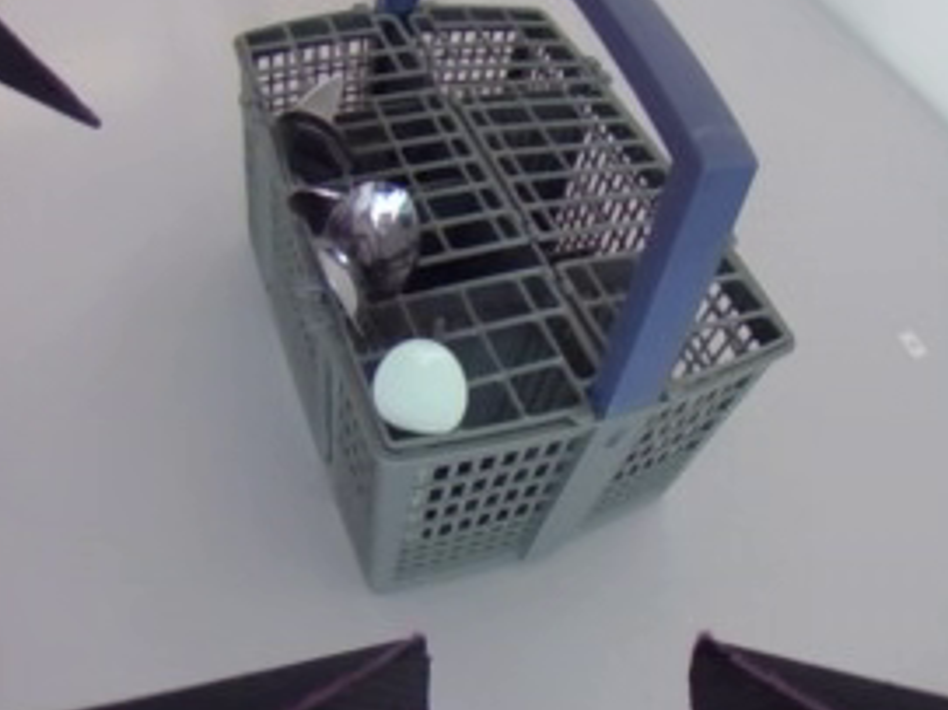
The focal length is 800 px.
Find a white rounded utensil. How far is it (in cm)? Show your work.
Position in the image: (418, 386)
Edge pixels: (372, 388), (467, 388)
Size in the image = 467 − 372 = 95 px
True size ≈ 2.4 cm
Depth = focal length × true size / size in the image = 800 × 2.4 / 95 = 20.2 cm
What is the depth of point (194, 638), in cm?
27.9
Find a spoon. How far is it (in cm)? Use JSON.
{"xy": [358, 218], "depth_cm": 21.1}
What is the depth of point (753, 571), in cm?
35.8
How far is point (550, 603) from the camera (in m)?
0.33
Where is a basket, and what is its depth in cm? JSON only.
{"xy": [498, 278], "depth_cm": 24.5}
